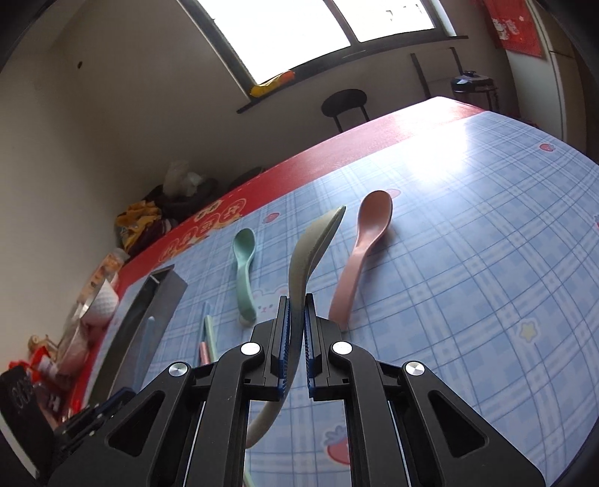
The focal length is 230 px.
Input: Tell me if the beige spoon at (310, 255) is beyond 0.23 metres from the camera.
Output: no
Input: Please report the distance between the lens and point (426, 109). In m, please. Digits only.
Output: 0.39
Input: What is the distance between the camera and point (245, 320), in m? Digits only.
Output: 0.22
Input: what is distance between the beige spoon at (310, 255) and point (427, 220)
In m, please. Digits only.
Output: 0.15
Input: For this image, determine the depth of point (232, 59). In m, please. Digits only.
Output: 0.92
Input: Which of point (283, 362) and point (427, 220) is at the front, depth-wise?
Output: point (283, 362)
Input: Camera-to-point (322, 92) range, in m? Digits only.
Output: 1.01
